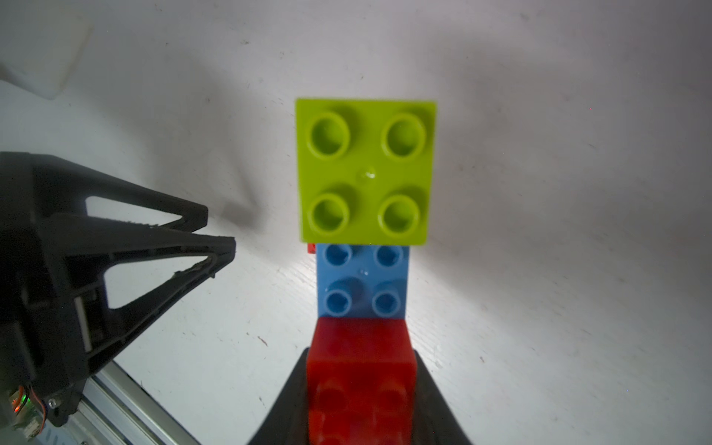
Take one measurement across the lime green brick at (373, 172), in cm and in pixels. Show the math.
Actual span ≈ 3.1 cm
Edges: (298, 170), (431, 174)
Apparent span = √((431 − 298)² + (174 − 170)²) = 133 px
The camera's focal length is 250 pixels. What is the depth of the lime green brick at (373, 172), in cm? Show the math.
Distance from the camera = focal length × actual span / apparent span = 250 × 3.1 / 133 = 5.8 cm
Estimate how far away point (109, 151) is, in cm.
19.9
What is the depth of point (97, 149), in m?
0.202
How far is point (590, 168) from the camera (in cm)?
12.7
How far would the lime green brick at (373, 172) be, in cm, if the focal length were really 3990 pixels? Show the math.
Distance from the camera = focal length × actual span / apparent span = 3990 × 3.1 / 133 = 93.0 cm
